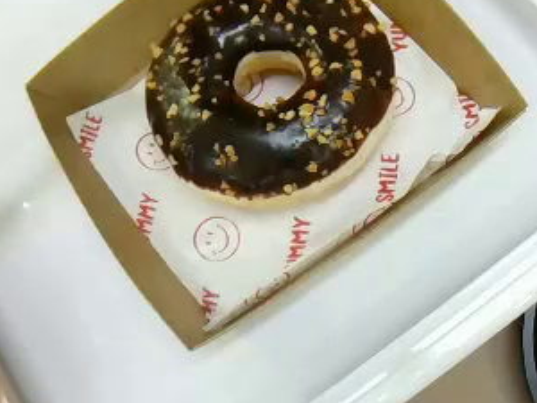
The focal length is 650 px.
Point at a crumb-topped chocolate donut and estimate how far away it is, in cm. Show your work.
Position in the image: (278, 20)
Opposite edges: (152, 128), (390, 49)
Apparent size = √((390 − 152)² + (128 − 49)²) = 251 px
Real size ≈ 9.2 cm
Distance from the camera = focal length × real size / apparent size = 650 × 9.2 / 251 = 23.8 cm
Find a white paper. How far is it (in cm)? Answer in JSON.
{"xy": [231, 253], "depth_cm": 24.5}
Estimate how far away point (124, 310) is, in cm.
25.6
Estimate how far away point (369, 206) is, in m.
0.238
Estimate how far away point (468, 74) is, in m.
0.230
